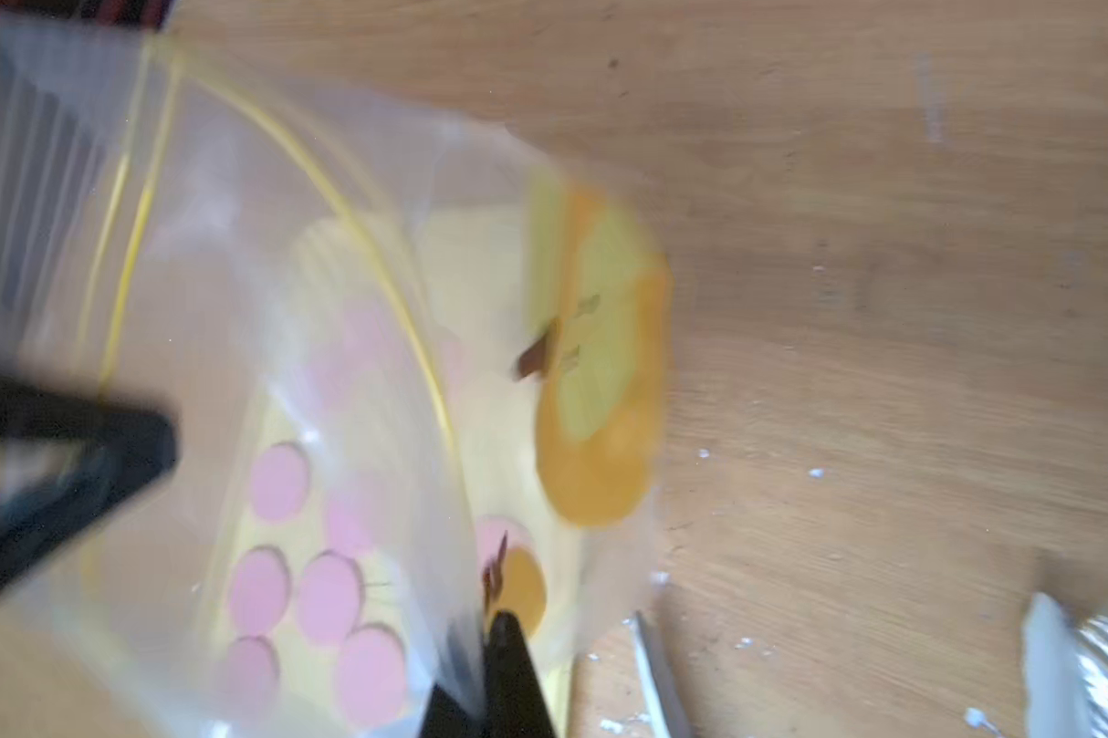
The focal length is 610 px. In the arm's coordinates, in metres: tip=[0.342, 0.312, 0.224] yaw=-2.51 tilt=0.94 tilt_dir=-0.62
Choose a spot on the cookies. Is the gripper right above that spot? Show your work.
Cookies: pixel (331, 602)
Going straight down, the gripper lands at: (659, 609)
Offset right in the picture ≈ -0.173 m
Offset up in the picture ≈ -0.001 m
Picture right, in the arm's axes = (cos(yaw), sin(yaw)) = (cos(-2.51), sin(-2.51)) = (-0.807, -0.590)
Picture up, in the arm's axes = (-sin(yaw), cos(yaw)) = (0.590, -0.807)
Move = offset right * picture right + offset up * picture up = -0.173 * (-0.807, -0.590) + (-0.001) * (0.590, -0.807) = (0.139, 0.103) m
Goal = tip + move = (0.342, 0.312) + (0.139, 0.103) = (0.481, 0.415) m
Length of the move = sqrt(0.139^2 + 0.103^2) = 0.173 m
Lined up (within 0.02 m)? 0.173 >= 0.02, so no
